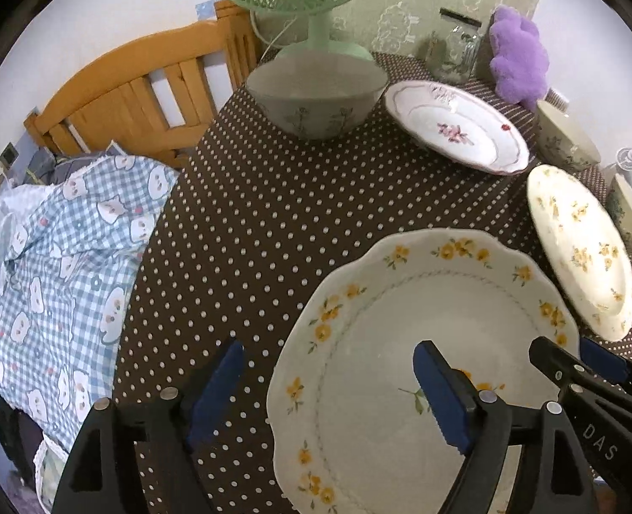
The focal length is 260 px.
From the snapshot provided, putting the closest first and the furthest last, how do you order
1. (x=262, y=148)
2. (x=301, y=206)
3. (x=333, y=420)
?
(x=333, y=420) → (x=301, y=206) → (x=262, y=148)

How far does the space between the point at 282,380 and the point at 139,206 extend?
62.4cm

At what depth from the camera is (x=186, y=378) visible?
0.141m

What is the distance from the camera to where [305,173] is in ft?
0.710

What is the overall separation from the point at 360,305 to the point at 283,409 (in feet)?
0.230

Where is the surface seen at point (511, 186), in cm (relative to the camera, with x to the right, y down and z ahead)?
(20.6, -7.9, 21.2)

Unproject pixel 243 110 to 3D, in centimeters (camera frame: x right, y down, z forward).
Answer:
(-9.0, -18.0, 27.4)

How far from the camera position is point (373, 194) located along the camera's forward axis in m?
0.203

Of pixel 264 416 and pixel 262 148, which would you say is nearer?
pixel 264 416

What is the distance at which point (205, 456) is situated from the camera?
11.8 centimetres

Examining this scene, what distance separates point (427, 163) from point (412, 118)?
0.068m

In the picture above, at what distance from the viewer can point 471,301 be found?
145mm

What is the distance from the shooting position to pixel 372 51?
383 millimetres

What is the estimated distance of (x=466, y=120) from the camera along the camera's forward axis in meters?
0.254

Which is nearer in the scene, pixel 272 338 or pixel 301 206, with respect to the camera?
pixel 272 338

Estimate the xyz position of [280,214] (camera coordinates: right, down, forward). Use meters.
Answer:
(-0.027, -0.033, 0.196)

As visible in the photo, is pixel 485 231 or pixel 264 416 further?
pixel 485 231

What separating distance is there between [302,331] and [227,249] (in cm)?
9.6

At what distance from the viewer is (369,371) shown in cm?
13.4

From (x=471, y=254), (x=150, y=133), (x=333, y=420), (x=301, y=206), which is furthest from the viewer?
(x=150, y=133)

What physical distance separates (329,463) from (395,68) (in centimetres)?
51.2

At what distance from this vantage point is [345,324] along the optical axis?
0.142 m
